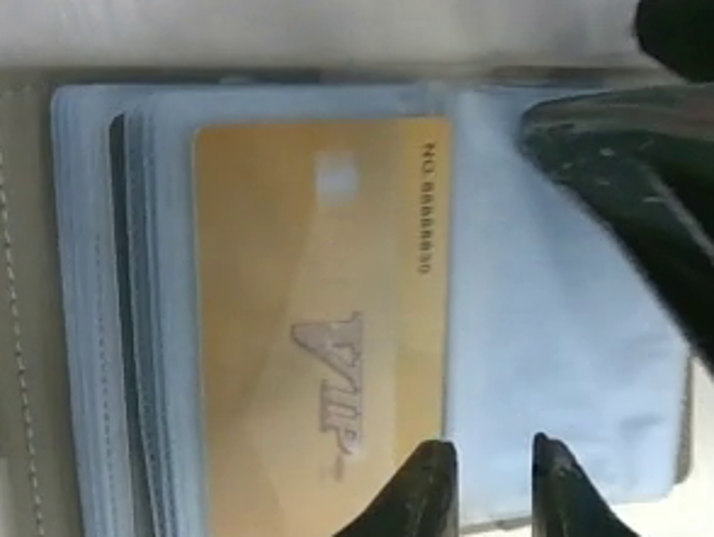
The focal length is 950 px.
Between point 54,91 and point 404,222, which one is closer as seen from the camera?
point 54,91

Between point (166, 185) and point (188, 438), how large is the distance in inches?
1.76

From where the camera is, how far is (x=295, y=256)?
0.17m

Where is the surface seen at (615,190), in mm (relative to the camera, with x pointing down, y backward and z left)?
(-15, -182, -50)

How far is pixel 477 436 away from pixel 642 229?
0.206 ft

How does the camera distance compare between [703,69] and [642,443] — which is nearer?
[703,69]

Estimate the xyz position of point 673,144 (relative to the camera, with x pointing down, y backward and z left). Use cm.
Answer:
(-2.2, -16.2, -5.5)

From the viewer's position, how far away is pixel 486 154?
0.652ft

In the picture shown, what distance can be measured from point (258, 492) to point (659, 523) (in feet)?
0.45

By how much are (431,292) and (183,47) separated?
6.5 centimetres

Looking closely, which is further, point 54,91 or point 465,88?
point 465,88

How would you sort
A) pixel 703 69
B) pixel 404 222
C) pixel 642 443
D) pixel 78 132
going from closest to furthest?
pixel 78 132 < pixel 404 222 < pixel 703 69 < pixel 642 443

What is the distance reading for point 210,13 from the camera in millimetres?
168

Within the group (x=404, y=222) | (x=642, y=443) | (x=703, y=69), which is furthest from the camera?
(x=642, y=443)

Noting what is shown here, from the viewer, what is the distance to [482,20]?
0.642 ft

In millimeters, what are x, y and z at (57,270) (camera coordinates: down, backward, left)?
(1, -164, 49)

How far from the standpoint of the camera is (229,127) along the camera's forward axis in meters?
0.16

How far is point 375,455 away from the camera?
0.624 feet

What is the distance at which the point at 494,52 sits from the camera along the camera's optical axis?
19.9 centimetres

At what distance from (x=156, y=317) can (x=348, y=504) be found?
0.06 m

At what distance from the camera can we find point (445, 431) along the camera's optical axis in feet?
0.68

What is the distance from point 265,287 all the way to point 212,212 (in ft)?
0.06

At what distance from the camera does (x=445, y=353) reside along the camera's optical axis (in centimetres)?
20.2
